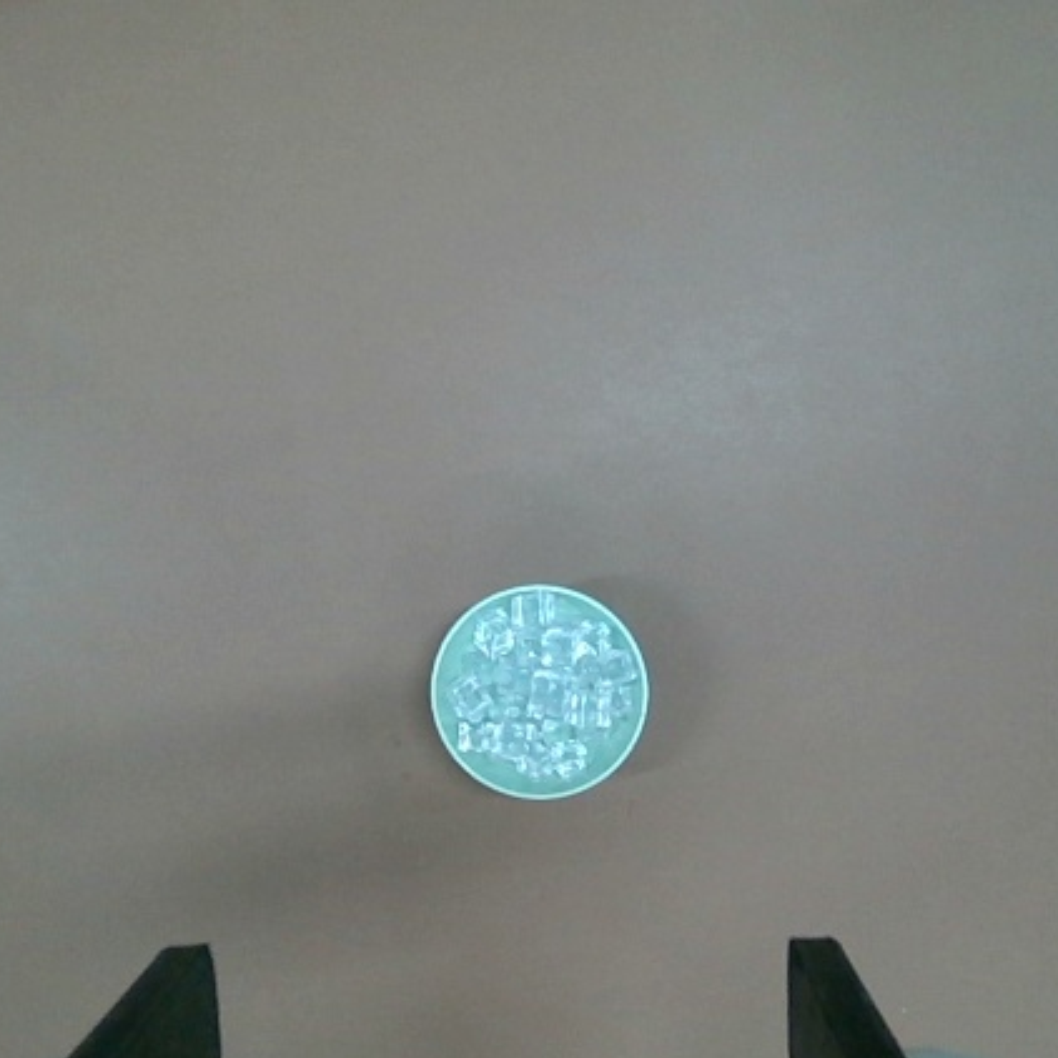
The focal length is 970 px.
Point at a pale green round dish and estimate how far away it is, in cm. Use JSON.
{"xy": [542, 683], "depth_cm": 61.2}
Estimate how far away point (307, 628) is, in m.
0.651
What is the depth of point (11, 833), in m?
0.671
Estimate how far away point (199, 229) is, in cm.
62.5
